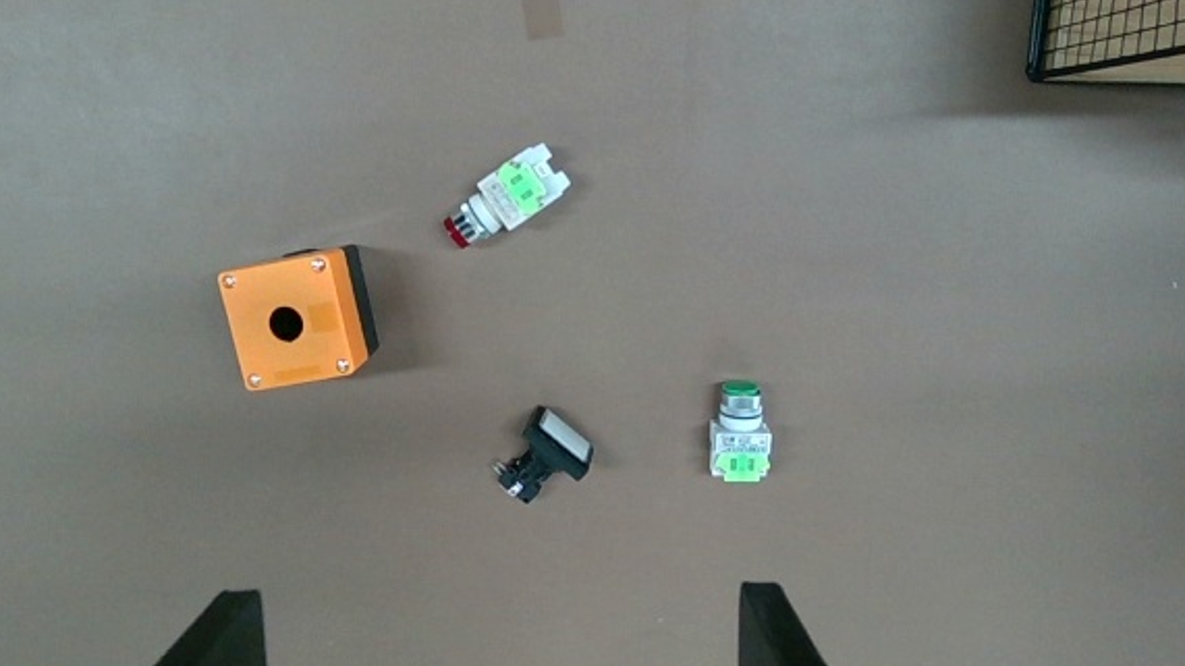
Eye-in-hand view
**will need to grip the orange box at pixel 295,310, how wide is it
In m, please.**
0.084

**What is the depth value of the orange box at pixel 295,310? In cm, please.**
49.0

